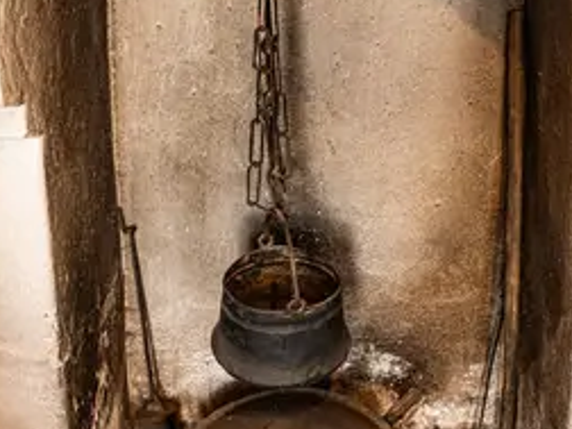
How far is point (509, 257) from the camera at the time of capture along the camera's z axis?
2.22m

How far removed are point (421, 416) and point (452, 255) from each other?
1.77 ft

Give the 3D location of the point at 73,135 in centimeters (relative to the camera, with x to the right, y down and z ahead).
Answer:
(-48, -18, 191)

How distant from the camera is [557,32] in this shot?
5.98 ft

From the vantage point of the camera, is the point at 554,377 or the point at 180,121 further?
the point at 180,121

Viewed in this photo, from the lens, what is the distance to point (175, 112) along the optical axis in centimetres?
227

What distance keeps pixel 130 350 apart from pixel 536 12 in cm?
150

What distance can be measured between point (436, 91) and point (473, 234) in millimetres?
428

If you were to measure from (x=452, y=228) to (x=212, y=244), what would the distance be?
681mm

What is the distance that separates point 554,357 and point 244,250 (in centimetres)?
91

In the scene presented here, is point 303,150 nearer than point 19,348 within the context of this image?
No

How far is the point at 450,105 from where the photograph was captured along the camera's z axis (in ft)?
7.18

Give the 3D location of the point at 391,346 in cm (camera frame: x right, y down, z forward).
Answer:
(32, 39, 249)

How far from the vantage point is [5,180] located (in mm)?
1677

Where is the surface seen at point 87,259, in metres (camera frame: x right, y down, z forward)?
(-0.47, 0.11, 2.03)

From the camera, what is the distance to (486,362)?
2.46 meters

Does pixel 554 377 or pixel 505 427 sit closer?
pixel 554 377

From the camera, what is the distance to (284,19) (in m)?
2.14

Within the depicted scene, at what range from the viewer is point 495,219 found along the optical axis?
231cm

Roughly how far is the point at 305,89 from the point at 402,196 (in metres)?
0.40

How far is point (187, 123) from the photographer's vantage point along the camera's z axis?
2.27m
